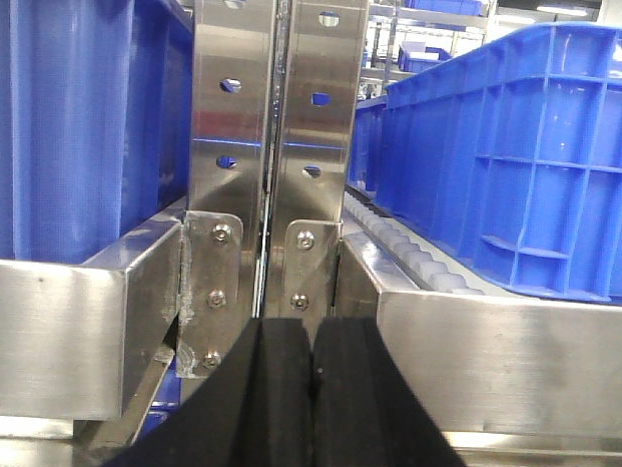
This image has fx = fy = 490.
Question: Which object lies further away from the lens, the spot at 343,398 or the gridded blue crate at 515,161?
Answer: gridded blue crate at 515,161

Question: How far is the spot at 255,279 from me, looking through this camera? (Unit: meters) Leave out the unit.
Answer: 0.336

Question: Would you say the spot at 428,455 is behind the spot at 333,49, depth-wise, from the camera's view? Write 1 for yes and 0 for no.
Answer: 0

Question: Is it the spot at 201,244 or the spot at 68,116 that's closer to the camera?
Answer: spot at 68,116

